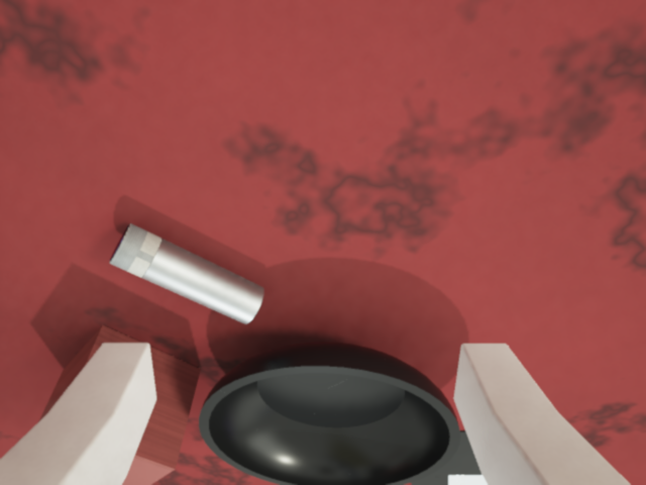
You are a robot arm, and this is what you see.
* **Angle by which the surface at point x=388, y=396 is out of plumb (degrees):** 90
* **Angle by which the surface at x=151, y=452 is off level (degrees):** 90
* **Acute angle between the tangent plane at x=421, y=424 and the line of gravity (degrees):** 45
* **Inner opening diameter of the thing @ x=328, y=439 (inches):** 3.7
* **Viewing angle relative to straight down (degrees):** 44
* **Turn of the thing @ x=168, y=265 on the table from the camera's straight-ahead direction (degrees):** 59
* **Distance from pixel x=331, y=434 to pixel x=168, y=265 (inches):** 4.9
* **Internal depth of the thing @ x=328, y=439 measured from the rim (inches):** 0.8
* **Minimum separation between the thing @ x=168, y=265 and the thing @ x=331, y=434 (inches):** 0.5
